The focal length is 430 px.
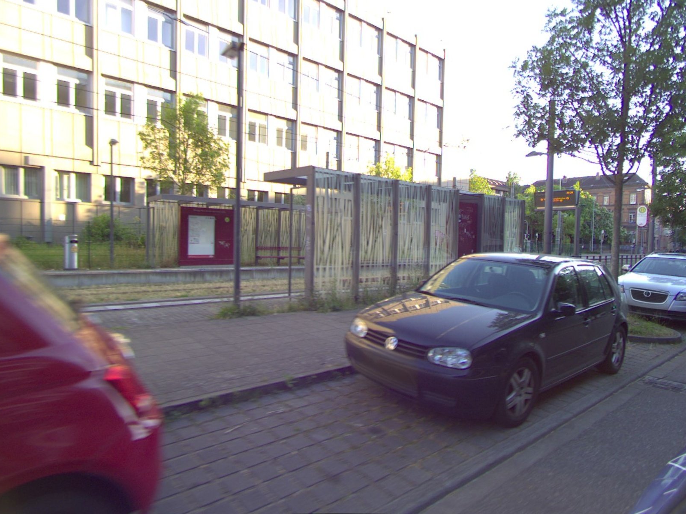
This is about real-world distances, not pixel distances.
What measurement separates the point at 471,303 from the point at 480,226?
846 centimetres

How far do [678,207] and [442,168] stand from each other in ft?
90.3

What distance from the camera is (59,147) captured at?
71.7 feet

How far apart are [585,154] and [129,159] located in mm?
23441

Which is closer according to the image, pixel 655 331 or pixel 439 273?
pixel 439 273

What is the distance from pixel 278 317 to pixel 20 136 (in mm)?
21368

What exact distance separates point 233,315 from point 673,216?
18106mm

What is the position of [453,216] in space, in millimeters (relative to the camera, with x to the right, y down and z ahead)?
(2956, -1039, 11373)

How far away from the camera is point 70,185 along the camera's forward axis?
22543 millimetres

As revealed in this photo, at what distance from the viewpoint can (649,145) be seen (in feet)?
26.4

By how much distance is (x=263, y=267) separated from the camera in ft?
59.5

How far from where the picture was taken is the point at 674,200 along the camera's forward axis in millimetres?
16141

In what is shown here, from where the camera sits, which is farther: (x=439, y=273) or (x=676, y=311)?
(x=676, y=311)

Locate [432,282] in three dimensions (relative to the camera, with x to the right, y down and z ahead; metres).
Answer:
(1.07, 0.30, 5.07)

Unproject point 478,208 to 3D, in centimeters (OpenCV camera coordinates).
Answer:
(386, -132, 1215)

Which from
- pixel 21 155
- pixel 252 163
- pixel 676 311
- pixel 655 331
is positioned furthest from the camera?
pixel 252 163

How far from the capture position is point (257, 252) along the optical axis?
77.0 ft

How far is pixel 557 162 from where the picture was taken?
49.6ft

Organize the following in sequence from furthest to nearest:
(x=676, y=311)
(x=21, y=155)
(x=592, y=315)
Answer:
(x=21, y=155) > (x=676, y=311) > (x=592, y=315)

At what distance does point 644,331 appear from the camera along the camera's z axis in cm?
727

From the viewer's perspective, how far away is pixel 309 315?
24.1 ft

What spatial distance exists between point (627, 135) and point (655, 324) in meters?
3.30
